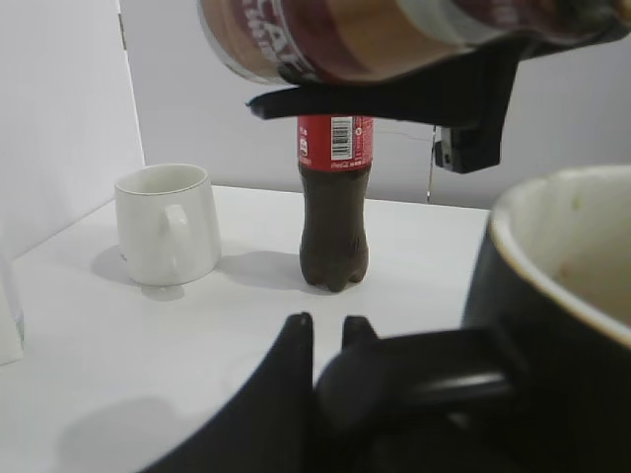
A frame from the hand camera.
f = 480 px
Were the photo reflected across its horizontal midline, where would the cup end up, left or right?
Right.
If something struck the cup on its right as seen in the photo, would the cup move toward the middle or the edge of the frame?
The middle.
Would a right-to-left scan of this photo reach the bottle at pixel (333, 143) before the white mug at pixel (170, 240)?
Yes.
Would pushing the white mug away from the bottle at pixel (333, 143) send it rightward in this image?
No.
